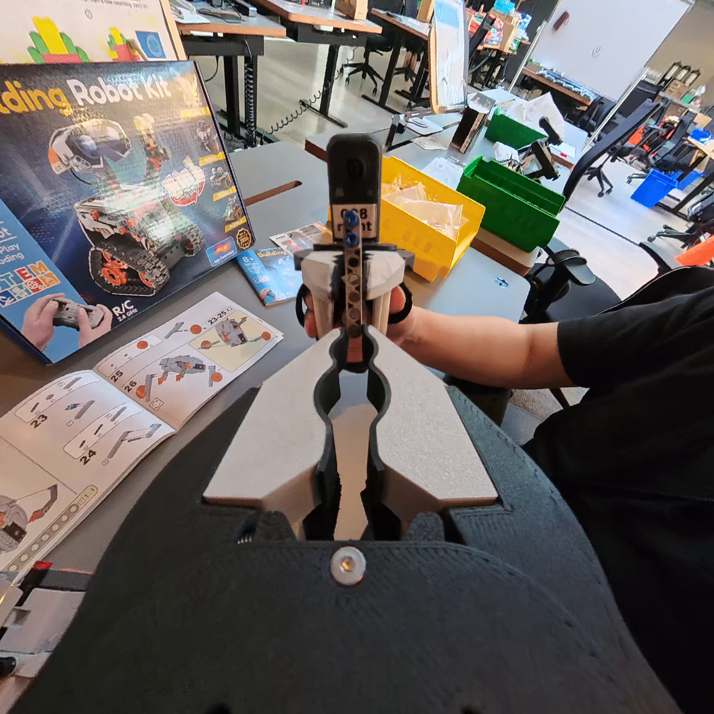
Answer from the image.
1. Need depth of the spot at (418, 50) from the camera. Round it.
3.9 m
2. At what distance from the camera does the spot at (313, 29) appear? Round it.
2.1 m
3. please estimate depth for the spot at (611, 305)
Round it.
1.2 m
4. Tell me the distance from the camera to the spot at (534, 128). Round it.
1.4 m
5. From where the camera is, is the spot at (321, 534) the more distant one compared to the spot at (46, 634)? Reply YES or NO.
YES
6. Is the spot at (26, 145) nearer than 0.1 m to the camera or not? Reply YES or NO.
NO
